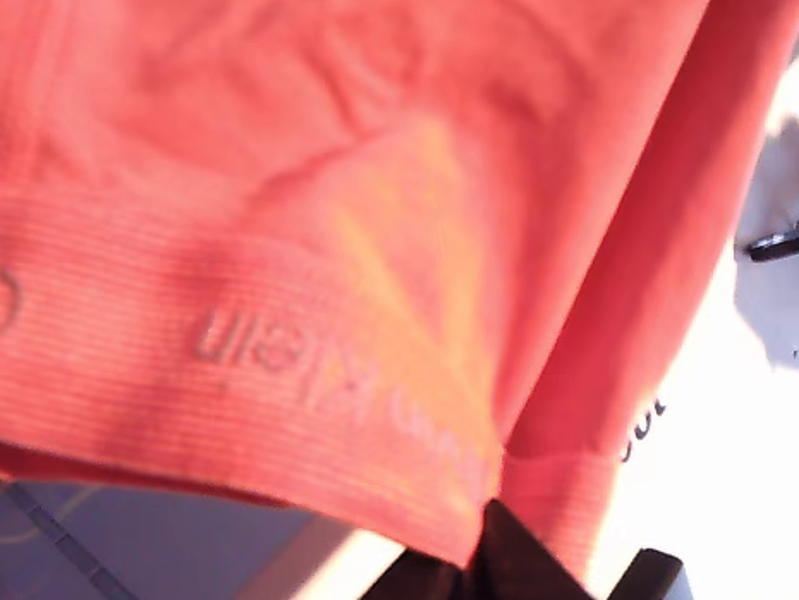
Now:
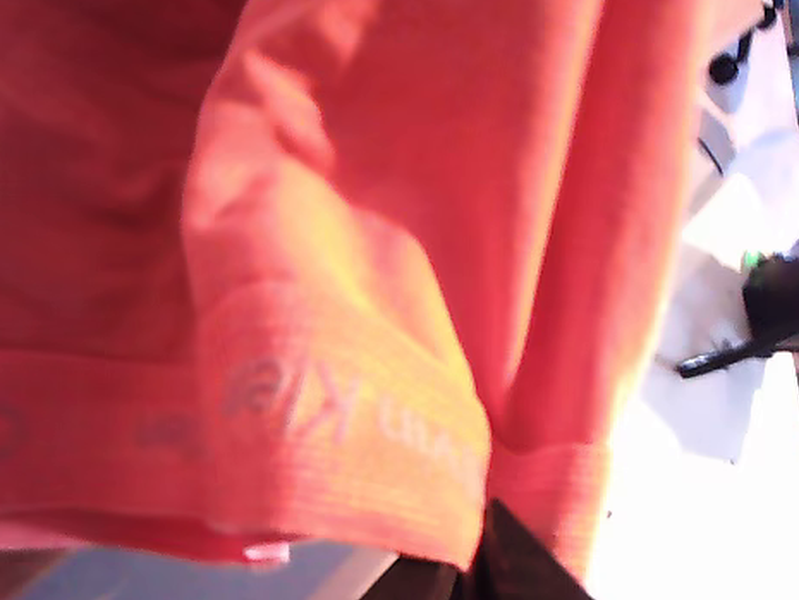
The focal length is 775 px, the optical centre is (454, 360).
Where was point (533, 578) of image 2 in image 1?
on the gripper
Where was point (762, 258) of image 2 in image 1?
out of view
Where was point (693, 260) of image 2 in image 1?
[777, 121]
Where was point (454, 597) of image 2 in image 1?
on the gripper
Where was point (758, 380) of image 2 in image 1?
out of view
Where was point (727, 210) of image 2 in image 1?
out of view
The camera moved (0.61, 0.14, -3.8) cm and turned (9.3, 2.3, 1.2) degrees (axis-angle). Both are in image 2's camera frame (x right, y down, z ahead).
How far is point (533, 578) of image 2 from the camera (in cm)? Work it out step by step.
Same point in image 1: it moves with the camera, so can't triangulate
Depth: about 10.1 cm
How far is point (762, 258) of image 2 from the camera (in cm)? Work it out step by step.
Same point in image 1: out of view, so can't triangulate
Depth: about 52.9 cm
